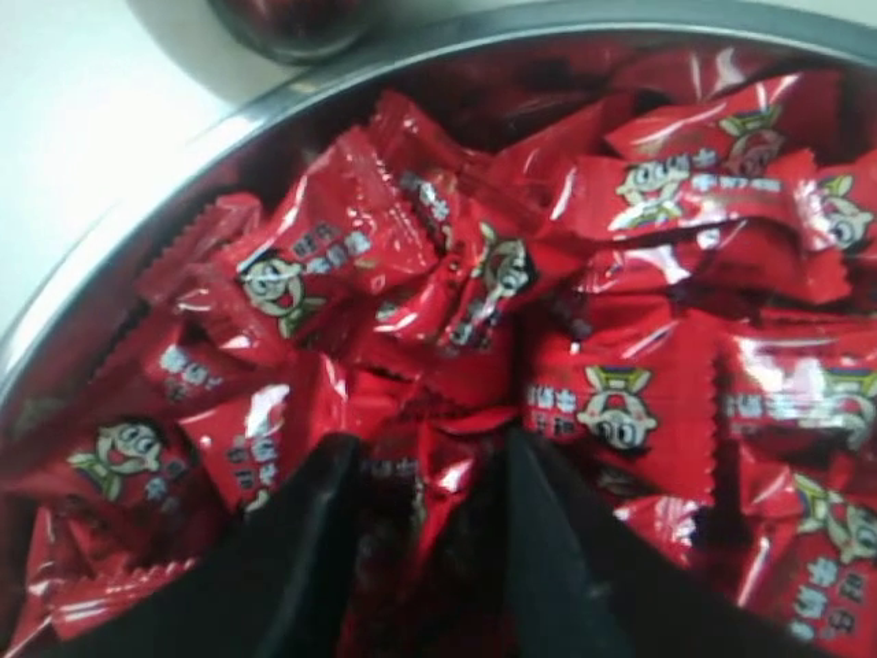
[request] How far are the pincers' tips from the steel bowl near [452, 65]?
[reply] 81 millimetres.
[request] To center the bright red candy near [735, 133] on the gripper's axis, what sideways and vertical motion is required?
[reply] Right by 56 millimetres, up by 57 millimetres.
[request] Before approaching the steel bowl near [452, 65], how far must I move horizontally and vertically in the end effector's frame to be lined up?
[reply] Right by 4 millimetres, up by 68 millimetres.
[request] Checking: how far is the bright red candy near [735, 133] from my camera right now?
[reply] 125 millimetres.
